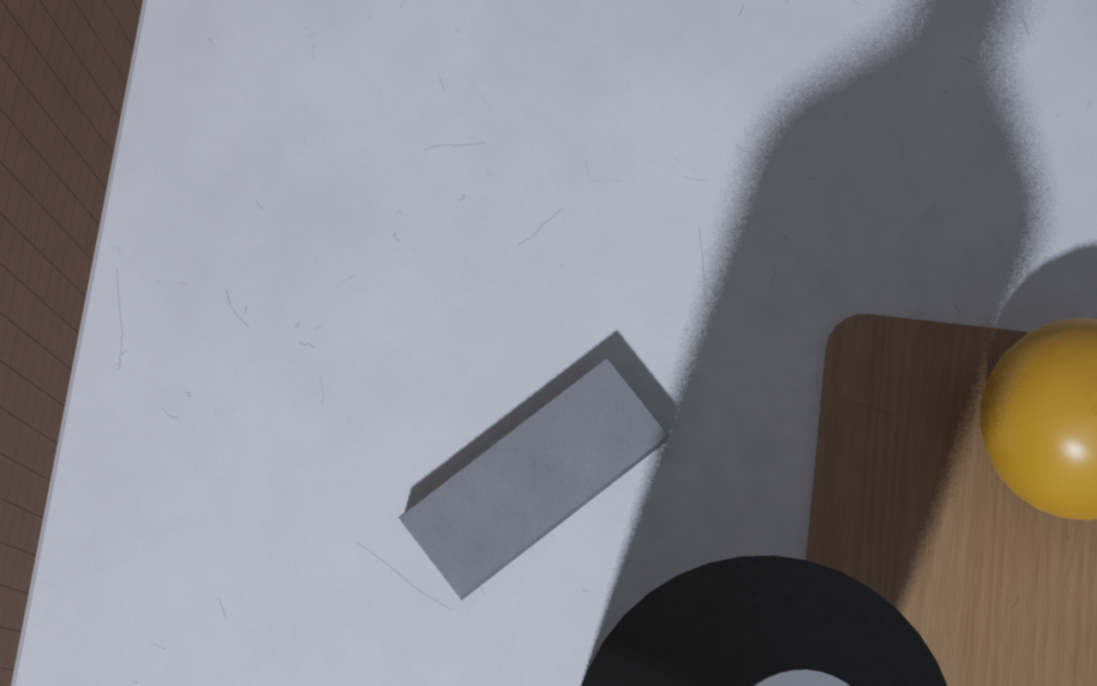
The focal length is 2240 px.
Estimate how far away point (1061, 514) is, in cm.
71.8
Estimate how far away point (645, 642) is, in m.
0.50
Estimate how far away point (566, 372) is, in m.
0.76
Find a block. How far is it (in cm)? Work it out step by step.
Pixel: (534, 478)
Edge pixels: (430, 558), (639, 398)
Apparent size = √((639 − 430)² + (558 − 398)²) = 263 px
Real size ≈ 8.6 cm
Distance = focal length × real size ÷ apparent size = 2240 × 8.6 ÷ 263 = 73.2 cm
